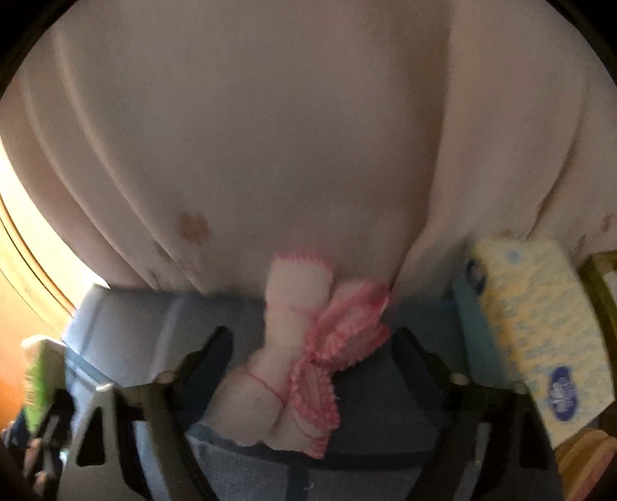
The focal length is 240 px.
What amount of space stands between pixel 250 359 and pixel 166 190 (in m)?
0.080

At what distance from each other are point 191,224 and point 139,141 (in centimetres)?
4.9

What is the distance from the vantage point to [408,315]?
0.139 meters

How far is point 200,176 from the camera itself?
3.19 inches

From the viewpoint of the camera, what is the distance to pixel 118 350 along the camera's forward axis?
125mm

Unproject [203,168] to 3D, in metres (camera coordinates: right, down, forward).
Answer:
(-0.041, -0.037, 0.078)

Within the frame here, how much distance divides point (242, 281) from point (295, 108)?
0.104 metres

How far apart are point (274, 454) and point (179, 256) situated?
118 millimetres

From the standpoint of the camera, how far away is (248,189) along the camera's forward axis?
9.0cm

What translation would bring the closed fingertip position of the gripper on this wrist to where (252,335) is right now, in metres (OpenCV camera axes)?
(-0.036, 0.006, 0.006)

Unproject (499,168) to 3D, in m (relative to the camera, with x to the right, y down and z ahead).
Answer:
(0.080, -0.041, 0.070)

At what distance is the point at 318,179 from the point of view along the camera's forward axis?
8.8 cm

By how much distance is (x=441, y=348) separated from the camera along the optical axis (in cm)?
12.0

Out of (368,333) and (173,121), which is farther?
(368,333)

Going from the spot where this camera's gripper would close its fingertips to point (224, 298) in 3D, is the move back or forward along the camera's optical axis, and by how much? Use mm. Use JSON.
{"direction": "forward", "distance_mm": 25}

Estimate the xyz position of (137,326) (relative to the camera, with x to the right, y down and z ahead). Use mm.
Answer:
(-131, 46, 139)

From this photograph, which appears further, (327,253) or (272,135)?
(327,253)

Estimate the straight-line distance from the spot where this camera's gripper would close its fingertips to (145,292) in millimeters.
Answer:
141

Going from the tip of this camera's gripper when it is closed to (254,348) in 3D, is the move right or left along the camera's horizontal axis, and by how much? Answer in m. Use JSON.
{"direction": "left", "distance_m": 0.034}

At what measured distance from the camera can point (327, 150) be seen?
7.8 cm

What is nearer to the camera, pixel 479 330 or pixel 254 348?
pixel 479 330

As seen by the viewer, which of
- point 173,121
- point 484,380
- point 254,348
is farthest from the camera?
point 254,348

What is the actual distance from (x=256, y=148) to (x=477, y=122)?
81 millimetres

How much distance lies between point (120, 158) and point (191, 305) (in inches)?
4.40

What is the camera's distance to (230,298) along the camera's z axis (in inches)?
6.07

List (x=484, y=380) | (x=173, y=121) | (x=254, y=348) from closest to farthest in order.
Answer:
1. (x=173, y=121)
2. (x=484, y=380)
3. (x=254, y=348)

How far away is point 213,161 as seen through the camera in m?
0.077
